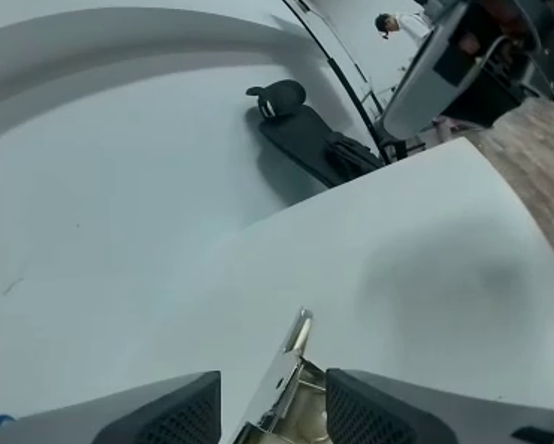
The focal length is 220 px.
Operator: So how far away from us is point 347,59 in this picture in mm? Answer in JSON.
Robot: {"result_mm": 2087}
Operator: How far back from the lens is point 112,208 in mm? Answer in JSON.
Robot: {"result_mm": 473}
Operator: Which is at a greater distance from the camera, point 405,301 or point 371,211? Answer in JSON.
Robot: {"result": "point 371,211"}
